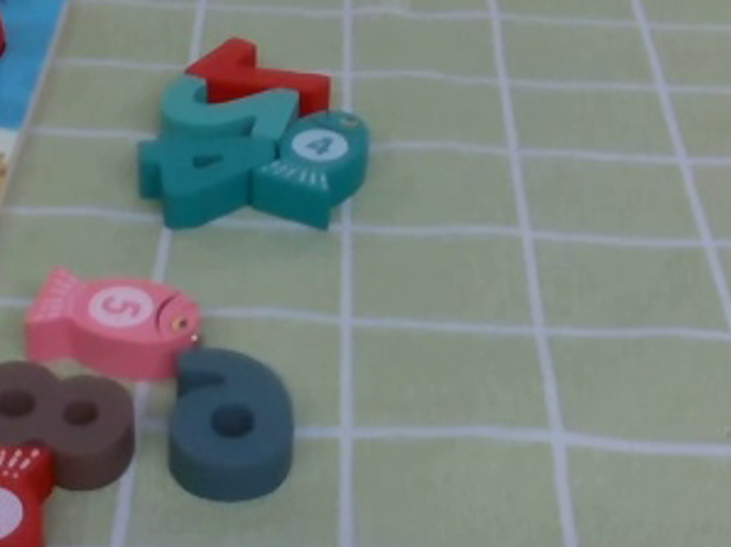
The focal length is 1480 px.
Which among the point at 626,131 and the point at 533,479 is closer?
the point at 533,479

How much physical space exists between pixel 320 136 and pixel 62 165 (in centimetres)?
8.0

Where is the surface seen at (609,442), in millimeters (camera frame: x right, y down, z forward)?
(63, 44, 387)

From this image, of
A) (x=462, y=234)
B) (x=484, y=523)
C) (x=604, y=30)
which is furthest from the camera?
(x=604, y=30)

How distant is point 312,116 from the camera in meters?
0.468

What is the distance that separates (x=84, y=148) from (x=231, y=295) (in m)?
0.082

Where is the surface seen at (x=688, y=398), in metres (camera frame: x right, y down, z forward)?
(0.086, 0.034, 0.404)

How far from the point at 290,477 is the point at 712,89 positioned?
0.236 m

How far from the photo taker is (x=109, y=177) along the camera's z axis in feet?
1.485

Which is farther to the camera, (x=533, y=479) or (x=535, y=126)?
(x=535, y=126)

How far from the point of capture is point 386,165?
0.472 m

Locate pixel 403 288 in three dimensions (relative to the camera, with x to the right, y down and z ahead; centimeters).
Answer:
(1.1, 0.4, 42.7)

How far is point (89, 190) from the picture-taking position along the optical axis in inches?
17.61

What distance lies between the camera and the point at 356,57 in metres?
0.519

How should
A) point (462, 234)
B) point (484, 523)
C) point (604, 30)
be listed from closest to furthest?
point (484, 523) < point (462, 234) < point (604, 30)

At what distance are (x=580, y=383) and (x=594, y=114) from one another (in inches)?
5.22

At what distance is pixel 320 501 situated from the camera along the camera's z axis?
36.2cm

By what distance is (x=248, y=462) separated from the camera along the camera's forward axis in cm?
35.1

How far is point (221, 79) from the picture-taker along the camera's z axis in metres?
0.473

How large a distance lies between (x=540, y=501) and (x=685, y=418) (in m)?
0.052

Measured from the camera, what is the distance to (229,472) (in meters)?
0.350

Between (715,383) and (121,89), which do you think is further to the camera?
(121,89)

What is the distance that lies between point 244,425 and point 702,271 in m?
0.158
